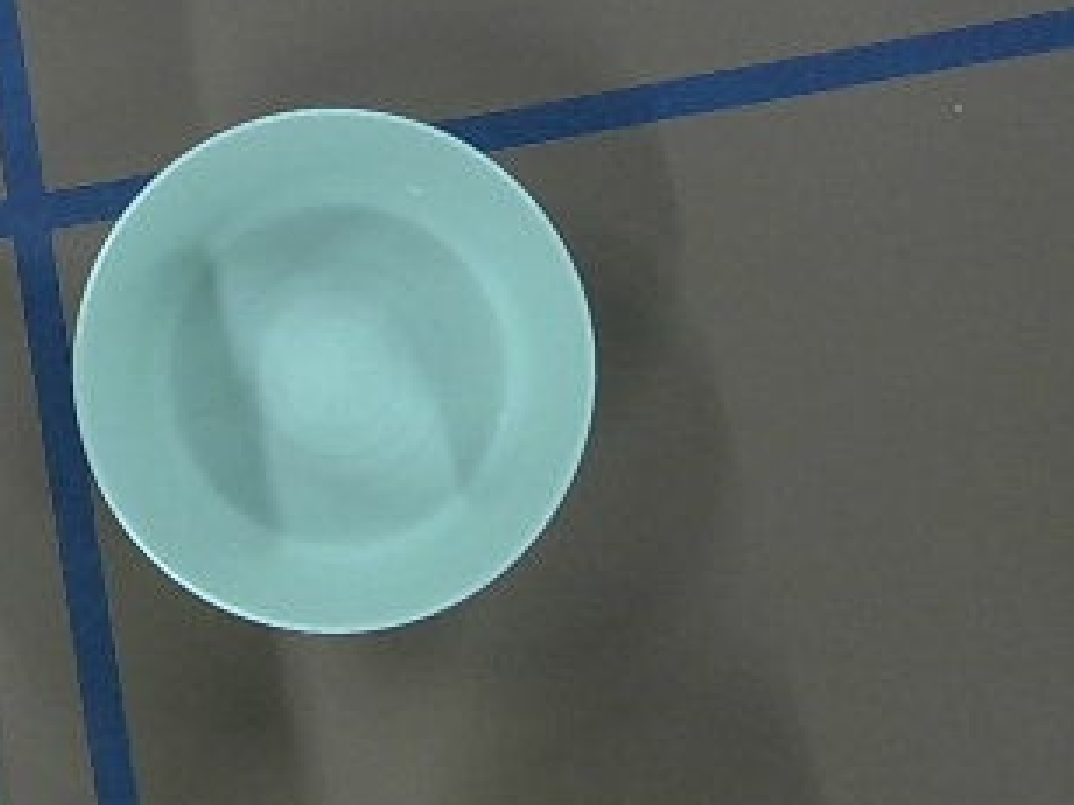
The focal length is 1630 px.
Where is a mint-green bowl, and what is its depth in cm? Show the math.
Location: (334, 344)
Edge pixels: (334, 110), (334, 631)
Size in pixels = 631 − 110 = 521 px
Physical size ≈ 12.0 cm
Depth = focal length × physical size / size in pixels = 1630 × 12.0 / 521 = 37.5 cm
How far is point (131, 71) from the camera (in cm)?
42.7
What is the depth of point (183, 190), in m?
0.39
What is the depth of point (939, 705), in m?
0.40
